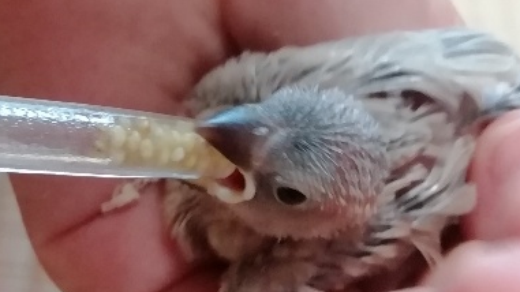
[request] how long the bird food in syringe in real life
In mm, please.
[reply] 19
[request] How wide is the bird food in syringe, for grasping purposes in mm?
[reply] 7
